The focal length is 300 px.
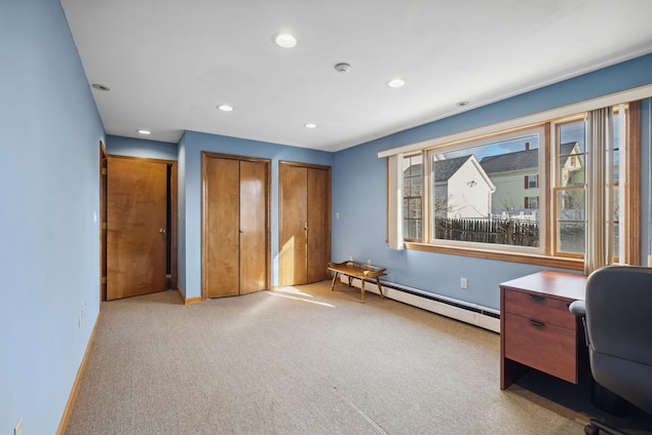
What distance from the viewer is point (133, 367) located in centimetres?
242

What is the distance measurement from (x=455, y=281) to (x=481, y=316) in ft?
1.48

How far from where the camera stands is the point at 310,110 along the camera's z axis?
3377mm

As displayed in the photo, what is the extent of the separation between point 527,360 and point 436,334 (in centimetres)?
109

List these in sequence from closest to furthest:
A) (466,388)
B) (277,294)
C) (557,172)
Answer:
(466,388)
(557,172)
(277,294)

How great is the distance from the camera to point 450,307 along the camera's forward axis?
138 inches

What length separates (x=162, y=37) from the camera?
2.00 meters

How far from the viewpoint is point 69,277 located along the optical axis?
6.67ft

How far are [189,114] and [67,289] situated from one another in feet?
7.38

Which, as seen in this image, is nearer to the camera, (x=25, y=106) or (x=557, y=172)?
(x=25, y=106)

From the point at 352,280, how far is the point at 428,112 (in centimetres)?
283

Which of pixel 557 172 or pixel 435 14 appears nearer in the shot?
pixel 435 14

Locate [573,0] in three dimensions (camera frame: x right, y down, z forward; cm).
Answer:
(136, -119, 167)

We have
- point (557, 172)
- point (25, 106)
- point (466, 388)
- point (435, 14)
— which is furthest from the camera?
point (557, 172)

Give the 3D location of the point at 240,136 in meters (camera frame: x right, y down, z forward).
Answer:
(-1.26, -1.19, 4.50)

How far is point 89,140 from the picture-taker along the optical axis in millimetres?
2926

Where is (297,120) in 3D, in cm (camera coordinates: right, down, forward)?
(-35, -119, 373)

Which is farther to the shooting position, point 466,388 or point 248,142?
point 248,142

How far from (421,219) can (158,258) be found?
13.1 feet

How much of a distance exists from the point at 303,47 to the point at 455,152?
2.37 m

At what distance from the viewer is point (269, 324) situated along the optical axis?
132 inches

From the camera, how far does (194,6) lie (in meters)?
1.70

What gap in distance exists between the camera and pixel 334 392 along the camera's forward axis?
2090 mm
